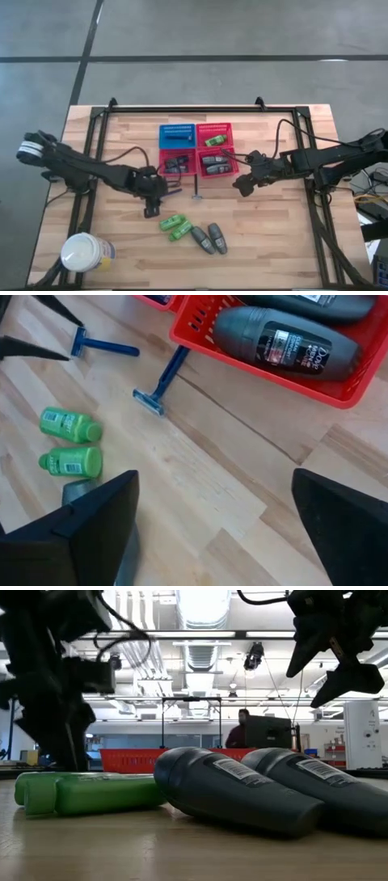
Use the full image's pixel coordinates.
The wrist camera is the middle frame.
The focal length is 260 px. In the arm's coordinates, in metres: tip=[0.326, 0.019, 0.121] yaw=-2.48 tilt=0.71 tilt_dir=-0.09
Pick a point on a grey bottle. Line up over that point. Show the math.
Grey bottle: pixel (287, 344)
Spot straight below the gripper: (291, 475)
Offset right in the picture: about 0.008 m
Offset up in the picture: about 0.096 m
Picture right, in the arm's axes = (cos(yaw), sin(yaw)) = (cos(-2.48), sin(-2.48)) = (-0.789, -0.614)
Picture up, in the arm's axes = (-sin(yaw), cos(yaw)) = (0.614, -0.789)
Move = offset right * picture right + offset up * picture up = 0.008 * (-0.789, -0.614) + 0.096 * (0.614, -0.789) = (0.053, -0.081) m
Target = tip + move = (0.326, 0.019) + (0.053, -0.081) = (0.379, -0.062) m
Distance to move = sqrt(0.053^2 + (-0.081)^2) = 0.097 m
Already lined up (within 0.02 m)? 0.097 >= 0.02, so no
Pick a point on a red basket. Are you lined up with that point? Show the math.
Red basket: pixel (350, 394)
Spot straight below the gripper: (291, 475)
Offset right in the picture: about 0.046 m
Offset up in the picture: about 0.051 m
Picture right, in the arm's axes = (cos(yaw), sin(yaw)) = (cos(-2.48), sin(-2.48)) = (-0.789, -0.614)
Picture up, in the arm's axes = (-sin(yaw), cos(yaw)) = (0.614, -0.789)
Move = offset right * picture right + offset up * picture up = 0.046 * (-0.789, -0.614) + 0.051 * (0.614, -0.789) = (-0.005, -0.068) m
Target = tip + move = (0.326, 0.019) + (-0.005, -0.068) = (0.321, -0.049) m
Distance to move = sqrt((-0.005)^2 + (-0.068)^2) = 0.068 m
Lined up (within 0.02 m)? 0.068 >= 0.02, so no
